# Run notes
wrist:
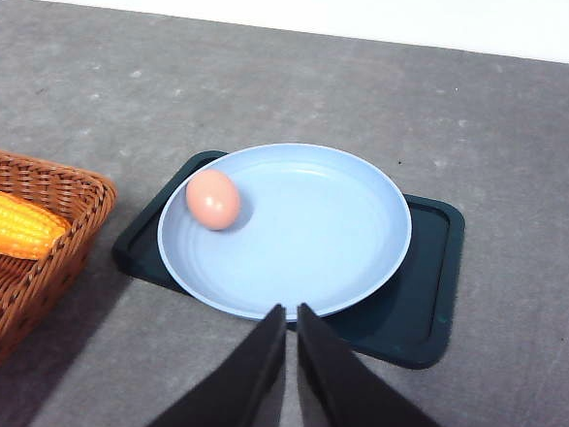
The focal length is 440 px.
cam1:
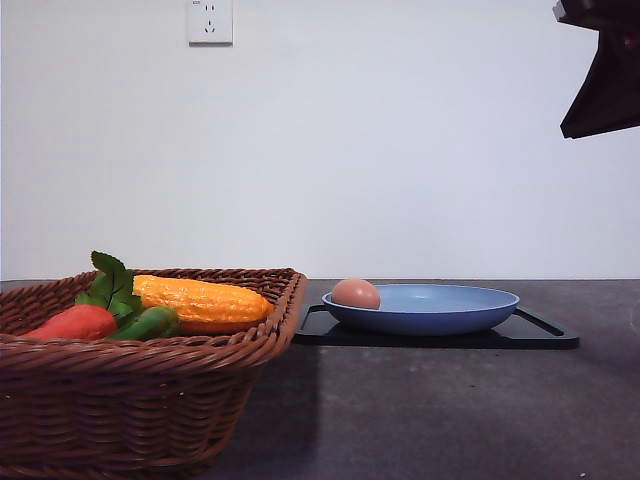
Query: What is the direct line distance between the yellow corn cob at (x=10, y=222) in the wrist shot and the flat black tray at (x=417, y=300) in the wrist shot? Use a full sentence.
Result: Taking depth into account, the yellow corn cob at (x=10, y=222) in the wrist shot and the flat black tray at (x=417, y=300) in the wrist shot are 30.8 centimeters apart.
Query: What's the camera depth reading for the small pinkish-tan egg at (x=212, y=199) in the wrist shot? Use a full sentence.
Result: The camera is separated from the small pinkish-tan egg at (x=212, y=199) in the wrist shot by 35.1 centimeters.
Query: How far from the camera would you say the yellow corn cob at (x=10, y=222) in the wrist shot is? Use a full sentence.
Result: The distance between the lens and the yellow corn cob at (x=10, y=222) in the wrist shot is 33.0 centimeters.
